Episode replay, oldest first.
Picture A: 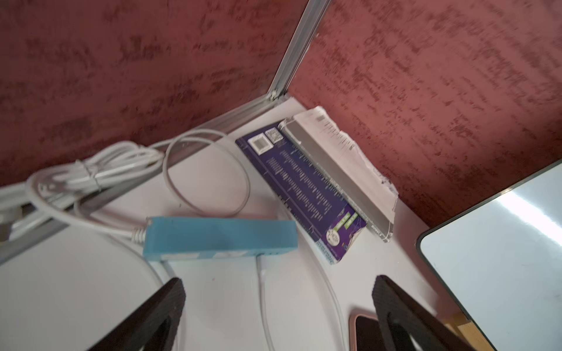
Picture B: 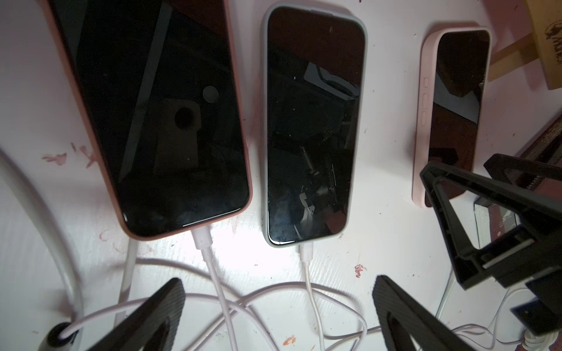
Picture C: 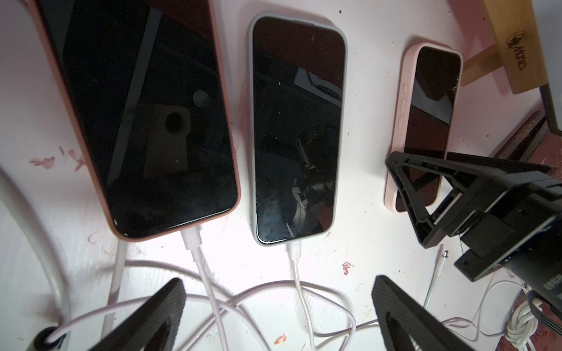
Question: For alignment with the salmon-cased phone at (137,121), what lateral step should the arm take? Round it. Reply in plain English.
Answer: My estimate is 7 cm left.

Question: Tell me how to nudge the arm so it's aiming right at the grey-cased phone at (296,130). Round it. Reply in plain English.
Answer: 1 cm right and 5 cm up, roughly.

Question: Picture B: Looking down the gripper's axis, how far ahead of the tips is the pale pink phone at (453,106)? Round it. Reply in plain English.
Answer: Around 13 cm to go.

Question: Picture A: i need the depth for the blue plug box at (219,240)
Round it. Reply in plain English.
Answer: I'd say 21 cm.

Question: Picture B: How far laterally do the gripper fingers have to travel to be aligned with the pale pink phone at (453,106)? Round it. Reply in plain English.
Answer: 16 cm right, roughly.

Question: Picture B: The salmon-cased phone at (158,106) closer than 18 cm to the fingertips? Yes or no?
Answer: yes

